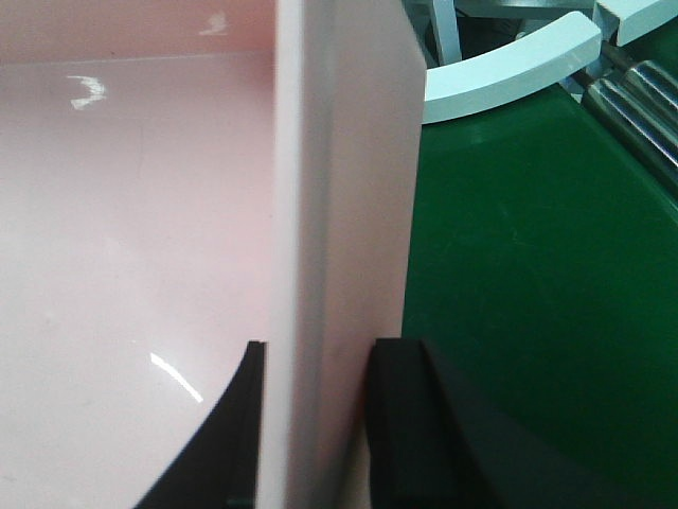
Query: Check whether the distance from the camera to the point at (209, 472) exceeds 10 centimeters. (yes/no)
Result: No.
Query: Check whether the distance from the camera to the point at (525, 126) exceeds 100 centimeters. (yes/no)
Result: No.
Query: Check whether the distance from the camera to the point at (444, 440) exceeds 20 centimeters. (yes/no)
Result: No.
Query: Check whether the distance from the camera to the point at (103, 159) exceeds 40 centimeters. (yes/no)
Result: No.
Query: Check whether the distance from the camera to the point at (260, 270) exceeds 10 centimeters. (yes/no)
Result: Yes.
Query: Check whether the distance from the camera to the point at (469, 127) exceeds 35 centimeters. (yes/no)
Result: Yes.
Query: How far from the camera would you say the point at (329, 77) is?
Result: 8.8 centimeters.
